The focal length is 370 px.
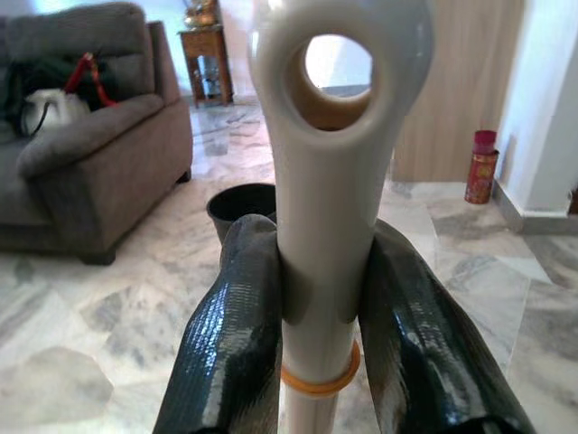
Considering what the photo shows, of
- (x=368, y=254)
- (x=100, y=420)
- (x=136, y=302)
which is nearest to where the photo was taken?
(x=368, y=254)

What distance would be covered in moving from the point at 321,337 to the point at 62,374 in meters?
1.220

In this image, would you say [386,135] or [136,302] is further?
[136,302]

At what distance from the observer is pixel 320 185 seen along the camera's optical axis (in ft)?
0.211

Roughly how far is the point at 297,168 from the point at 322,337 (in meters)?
0.048

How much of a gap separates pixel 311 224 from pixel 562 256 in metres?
1.534

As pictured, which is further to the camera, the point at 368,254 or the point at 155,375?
the point at 155,375

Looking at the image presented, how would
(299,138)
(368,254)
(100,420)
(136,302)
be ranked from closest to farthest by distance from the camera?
(299,138) < (368,254) < (100,420) < (136,302)

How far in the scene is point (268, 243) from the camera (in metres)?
0.080

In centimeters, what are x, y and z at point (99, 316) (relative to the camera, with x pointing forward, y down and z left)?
(121.6, 33.3, 63.4)

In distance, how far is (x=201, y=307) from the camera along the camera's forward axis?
0.208ft

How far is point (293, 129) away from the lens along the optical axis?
0.061m

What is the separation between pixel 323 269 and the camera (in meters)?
0.076

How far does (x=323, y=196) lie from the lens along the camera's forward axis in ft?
0.214

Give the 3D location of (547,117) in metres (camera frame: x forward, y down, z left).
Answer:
(1.205, -0.326, -0.844)

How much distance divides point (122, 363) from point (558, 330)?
1228mm

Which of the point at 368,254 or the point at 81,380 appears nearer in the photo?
the point at 368,254

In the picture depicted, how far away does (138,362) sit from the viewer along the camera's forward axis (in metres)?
1.047

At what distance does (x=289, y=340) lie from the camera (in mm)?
96

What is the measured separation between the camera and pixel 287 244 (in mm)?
77

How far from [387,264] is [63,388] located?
1.213m

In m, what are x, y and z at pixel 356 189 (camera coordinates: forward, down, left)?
(0.065, -0.005, -0.011)

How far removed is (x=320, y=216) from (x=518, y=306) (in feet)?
4.134
